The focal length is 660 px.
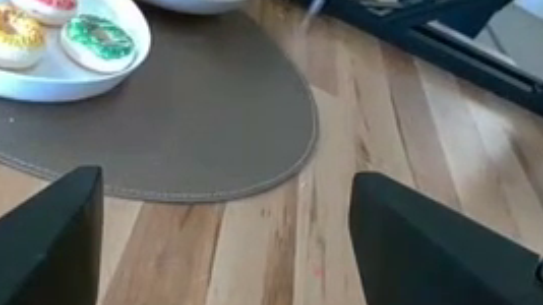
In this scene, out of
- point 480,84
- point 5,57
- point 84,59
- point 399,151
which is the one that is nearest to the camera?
point 5,57

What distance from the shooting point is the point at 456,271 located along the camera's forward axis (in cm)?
8.1

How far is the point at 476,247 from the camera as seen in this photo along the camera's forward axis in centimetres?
8.4

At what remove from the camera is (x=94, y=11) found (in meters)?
0.473

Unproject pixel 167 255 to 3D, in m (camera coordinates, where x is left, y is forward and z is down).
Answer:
(0.053, 0.335, 0.051)

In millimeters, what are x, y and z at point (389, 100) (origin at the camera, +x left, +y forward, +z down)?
(-108, 639, -50)

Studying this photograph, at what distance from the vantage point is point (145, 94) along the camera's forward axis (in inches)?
17.27

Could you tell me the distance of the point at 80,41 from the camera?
1.370 feet

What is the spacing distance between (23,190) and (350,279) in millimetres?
191

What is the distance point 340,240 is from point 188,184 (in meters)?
0.103

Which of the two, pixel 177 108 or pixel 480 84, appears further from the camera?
pixel 480 84

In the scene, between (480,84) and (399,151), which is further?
(480,84)

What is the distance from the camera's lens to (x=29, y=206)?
8.5 centimetres

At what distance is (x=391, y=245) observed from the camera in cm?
9.7

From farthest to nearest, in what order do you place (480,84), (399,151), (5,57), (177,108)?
(480,84) → (399,151) → (177,108) → (5,57)

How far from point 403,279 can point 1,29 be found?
0.349 m

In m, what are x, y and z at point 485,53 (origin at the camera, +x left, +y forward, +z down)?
(-0.264, 0.862, -0.126)

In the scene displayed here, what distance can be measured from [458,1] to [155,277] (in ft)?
1.864

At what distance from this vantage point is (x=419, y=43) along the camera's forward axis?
789mm

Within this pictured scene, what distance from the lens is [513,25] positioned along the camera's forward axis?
3890 millimetres

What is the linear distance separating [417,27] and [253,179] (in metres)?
0.469

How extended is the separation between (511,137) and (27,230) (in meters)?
0.700

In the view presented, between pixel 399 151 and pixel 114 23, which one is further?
pixel 399 151
